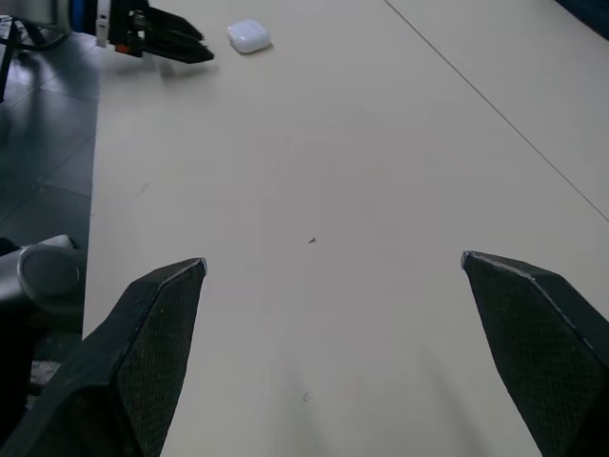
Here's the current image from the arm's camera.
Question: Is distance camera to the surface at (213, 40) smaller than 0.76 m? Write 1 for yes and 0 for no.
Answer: 1

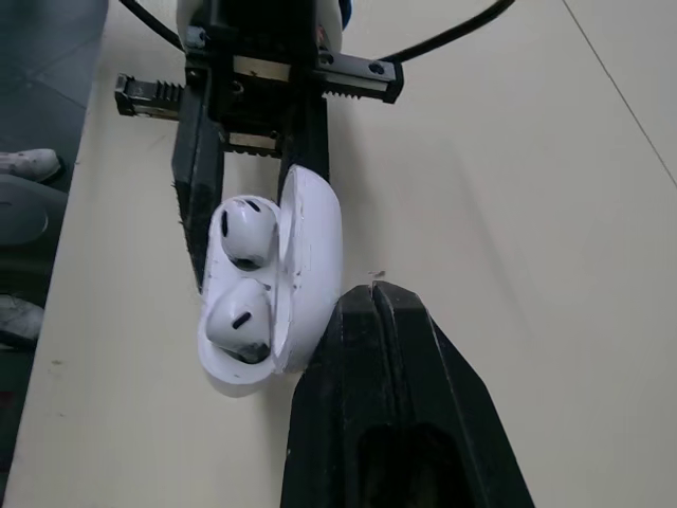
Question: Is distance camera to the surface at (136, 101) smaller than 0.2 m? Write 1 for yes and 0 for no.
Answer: 1

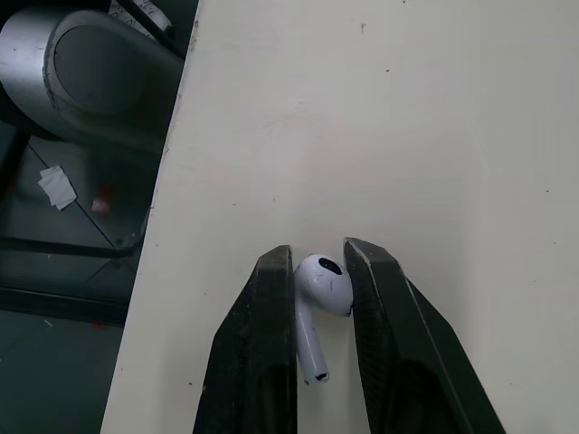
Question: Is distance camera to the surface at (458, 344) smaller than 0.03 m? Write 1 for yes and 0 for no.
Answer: 0

